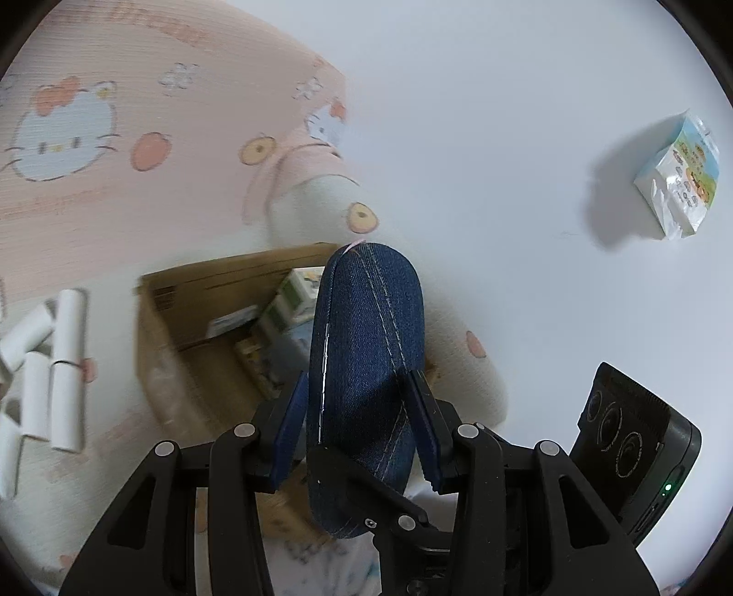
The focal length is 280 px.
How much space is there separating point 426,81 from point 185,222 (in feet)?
1.88

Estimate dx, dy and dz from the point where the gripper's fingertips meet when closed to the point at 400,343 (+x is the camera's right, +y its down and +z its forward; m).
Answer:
(0.018, -0.016, 0.001)

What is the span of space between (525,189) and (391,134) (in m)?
0.30

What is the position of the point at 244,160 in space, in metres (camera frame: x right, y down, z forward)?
(-0.235, -0.290, 0.481)

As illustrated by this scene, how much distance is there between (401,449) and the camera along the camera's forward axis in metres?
0.12

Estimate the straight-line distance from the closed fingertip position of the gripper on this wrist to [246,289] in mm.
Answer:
256

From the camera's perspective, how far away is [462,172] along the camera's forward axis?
481mm

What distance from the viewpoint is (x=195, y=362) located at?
1.226ft

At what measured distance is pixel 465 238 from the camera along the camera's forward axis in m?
0.50

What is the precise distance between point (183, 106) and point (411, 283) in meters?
0.48

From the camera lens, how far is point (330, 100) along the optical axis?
1.631 feet

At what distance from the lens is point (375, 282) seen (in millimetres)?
133

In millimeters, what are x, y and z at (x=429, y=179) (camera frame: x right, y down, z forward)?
(135, -250, 513)

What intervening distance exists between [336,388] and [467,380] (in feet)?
1.12

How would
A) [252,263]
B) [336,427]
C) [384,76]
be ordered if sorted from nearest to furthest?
[336,427], [252,263], [384,76]

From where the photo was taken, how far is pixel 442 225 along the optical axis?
1.696 ft

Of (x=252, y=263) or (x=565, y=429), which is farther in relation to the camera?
(x=565, y=429)

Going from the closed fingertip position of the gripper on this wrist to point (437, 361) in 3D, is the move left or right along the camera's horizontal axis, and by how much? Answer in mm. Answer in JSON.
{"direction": "right", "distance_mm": 115}

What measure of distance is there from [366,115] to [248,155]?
276mm

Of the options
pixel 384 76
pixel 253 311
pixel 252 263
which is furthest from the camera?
pixel 384 76

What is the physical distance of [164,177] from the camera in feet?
1.23

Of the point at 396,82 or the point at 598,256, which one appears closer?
the point at 598,256

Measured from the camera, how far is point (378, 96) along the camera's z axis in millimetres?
506

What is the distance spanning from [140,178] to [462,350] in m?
0.61

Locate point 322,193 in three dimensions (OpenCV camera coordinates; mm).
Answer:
(-70, -197, 473)

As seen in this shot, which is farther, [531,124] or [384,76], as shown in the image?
[384,76]

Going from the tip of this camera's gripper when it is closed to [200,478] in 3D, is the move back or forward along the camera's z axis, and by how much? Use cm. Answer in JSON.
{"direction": "back", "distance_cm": 6.8}
